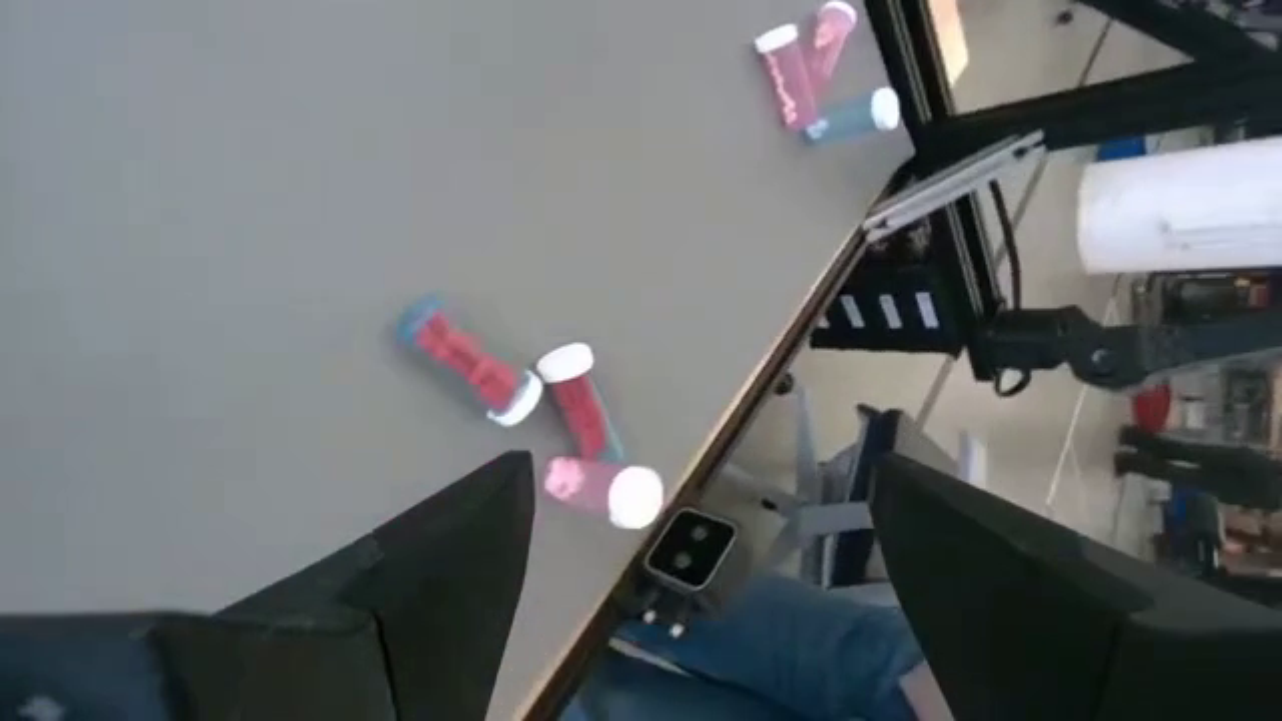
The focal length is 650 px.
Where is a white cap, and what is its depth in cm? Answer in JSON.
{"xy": [633, 499], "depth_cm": 27.9}
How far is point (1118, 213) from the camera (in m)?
3.626
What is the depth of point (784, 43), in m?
0.424
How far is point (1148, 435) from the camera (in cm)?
420.9
